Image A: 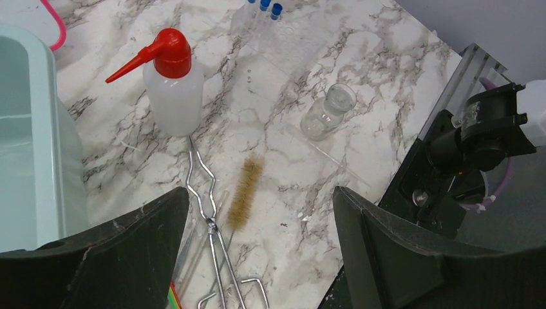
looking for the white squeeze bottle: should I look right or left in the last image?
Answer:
left
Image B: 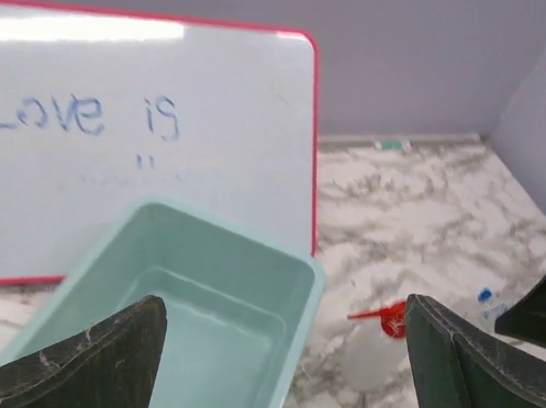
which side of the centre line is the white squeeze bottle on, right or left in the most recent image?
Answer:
right
